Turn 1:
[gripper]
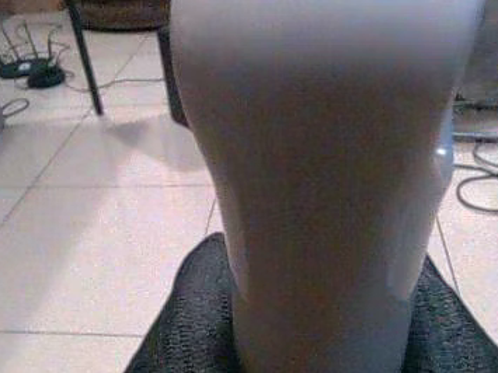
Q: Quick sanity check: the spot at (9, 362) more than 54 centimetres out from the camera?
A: yes
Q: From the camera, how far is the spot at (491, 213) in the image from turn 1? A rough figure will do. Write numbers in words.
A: one hundred twenty-one centimetres
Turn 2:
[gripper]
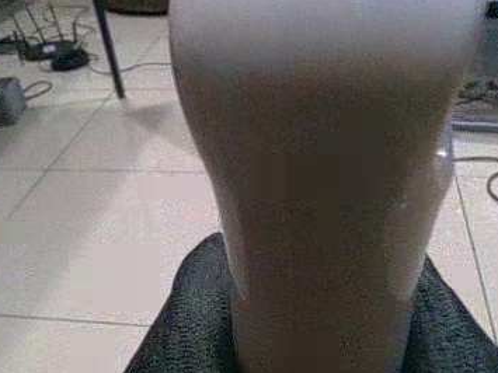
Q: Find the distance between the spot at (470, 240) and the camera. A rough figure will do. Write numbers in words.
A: one hundred seven centimetres
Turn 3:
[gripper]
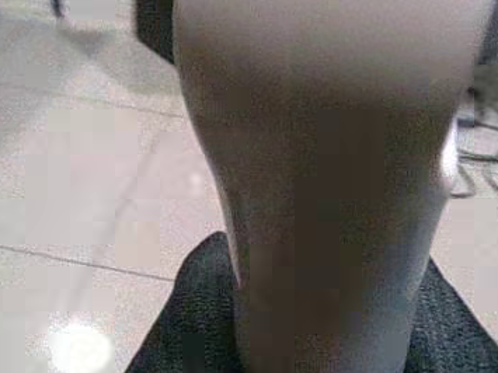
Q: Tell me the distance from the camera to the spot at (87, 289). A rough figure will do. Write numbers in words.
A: ninety-one centimetres
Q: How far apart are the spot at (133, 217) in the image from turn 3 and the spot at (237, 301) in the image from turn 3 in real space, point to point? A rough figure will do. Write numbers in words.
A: one hundred centimetres
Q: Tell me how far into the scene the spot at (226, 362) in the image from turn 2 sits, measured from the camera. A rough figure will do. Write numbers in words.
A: six centimetres
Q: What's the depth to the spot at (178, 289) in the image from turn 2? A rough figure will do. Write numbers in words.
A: seven centimetres
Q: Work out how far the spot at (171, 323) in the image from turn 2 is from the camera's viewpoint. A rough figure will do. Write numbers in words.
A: seven centimetres
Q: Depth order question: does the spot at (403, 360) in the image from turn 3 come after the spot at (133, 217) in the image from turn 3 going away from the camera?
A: no
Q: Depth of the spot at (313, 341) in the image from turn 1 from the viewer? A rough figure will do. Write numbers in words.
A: six centimetres
